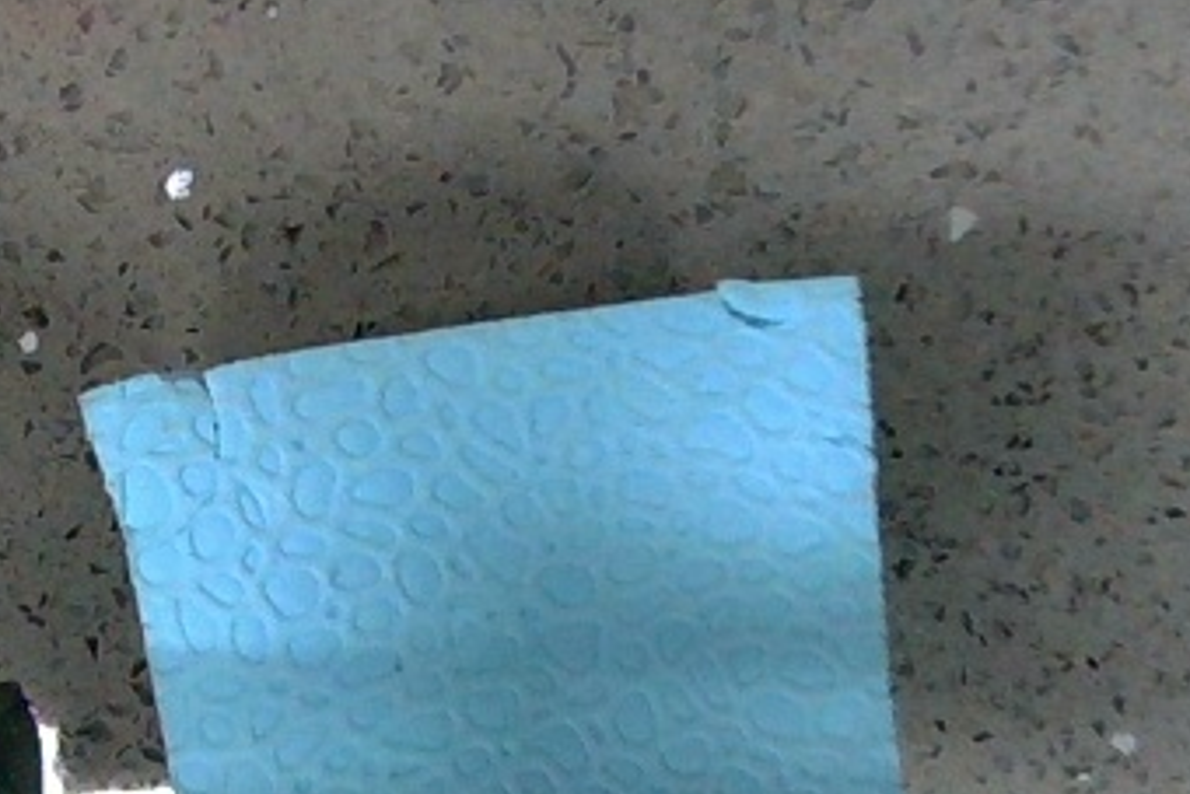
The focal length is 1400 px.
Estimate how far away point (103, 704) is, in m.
0.16
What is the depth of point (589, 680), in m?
0.10
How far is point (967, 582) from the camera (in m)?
0.17
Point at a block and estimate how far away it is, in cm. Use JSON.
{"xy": [512, 599], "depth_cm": 10.3}
